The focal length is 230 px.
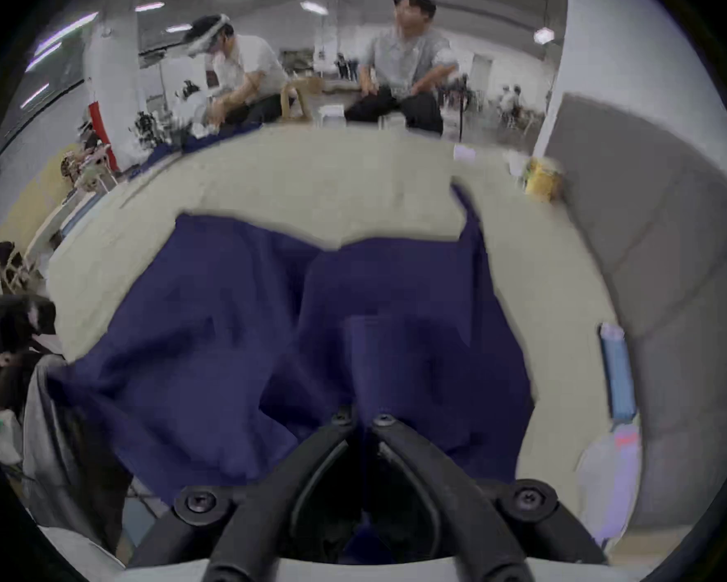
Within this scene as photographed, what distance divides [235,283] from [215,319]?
48 mm

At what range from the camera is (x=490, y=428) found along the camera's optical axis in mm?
157

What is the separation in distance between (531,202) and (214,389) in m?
0.673

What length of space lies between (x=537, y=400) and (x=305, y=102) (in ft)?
5.571

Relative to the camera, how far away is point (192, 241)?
0.297 metres

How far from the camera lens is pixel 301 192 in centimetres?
40.2

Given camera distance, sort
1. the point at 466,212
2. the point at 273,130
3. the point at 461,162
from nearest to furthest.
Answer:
the point at 466,212 < the point at 461,162 < the point at 273,130

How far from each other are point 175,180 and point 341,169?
532 millimetres

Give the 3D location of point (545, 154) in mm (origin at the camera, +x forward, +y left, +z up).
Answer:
(593, -668, 513)

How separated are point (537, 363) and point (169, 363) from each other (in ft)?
1.350

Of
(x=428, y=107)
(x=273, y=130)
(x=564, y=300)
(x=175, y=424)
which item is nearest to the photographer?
(x=175, y=424)

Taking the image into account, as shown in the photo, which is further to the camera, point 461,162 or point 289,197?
point 461,162

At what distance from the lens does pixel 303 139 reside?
626mm

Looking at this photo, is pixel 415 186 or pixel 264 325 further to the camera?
pixel 415 186

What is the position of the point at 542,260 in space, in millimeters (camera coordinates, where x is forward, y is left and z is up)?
(314, -296, 54)

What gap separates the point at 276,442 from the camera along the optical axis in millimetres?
159

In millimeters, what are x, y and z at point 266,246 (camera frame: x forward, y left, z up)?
(272, 120, 56)

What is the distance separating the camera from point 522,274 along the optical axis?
0.291m

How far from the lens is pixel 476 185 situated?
0.457m

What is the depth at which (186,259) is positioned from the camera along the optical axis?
0.901 feet

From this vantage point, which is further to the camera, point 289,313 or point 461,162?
point 461,162

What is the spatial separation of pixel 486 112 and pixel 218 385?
23.250ft

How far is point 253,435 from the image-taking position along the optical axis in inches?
6.34
